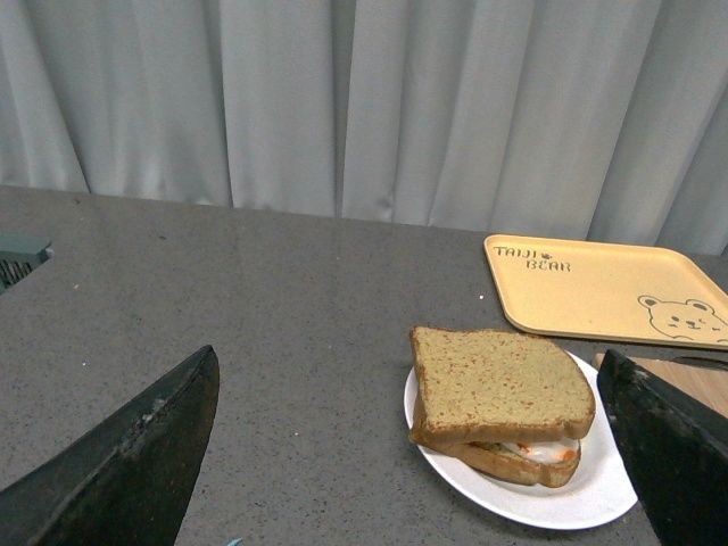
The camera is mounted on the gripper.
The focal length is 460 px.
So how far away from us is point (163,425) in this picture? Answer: 7.5 cm
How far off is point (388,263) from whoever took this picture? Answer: 64.9 cm
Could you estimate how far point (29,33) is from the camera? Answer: 64.1 cm
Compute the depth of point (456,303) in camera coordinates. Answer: 57.5 cm
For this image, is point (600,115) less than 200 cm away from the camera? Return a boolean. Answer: True
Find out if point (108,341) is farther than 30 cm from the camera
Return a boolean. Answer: True
